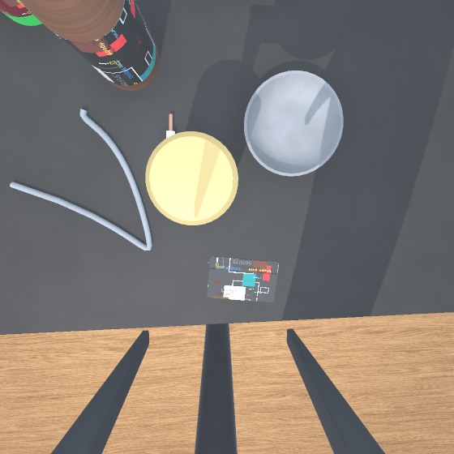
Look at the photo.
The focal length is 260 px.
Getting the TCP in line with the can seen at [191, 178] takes 0.018 metres left and 0.078 metres up.
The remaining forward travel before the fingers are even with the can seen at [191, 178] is 0.067 metres.
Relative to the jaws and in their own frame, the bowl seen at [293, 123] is 0.084 metres right, 0.141 metres up and 0.183 metres forward.
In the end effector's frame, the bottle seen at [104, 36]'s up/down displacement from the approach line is 0.175 metres up.
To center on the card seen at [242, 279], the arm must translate right.
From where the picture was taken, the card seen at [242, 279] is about 0.324 metres away.
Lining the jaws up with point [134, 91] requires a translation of 0.090 metres left and 0.174 metres up.
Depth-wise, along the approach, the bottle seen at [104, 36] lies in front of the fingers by 0.085 metres.
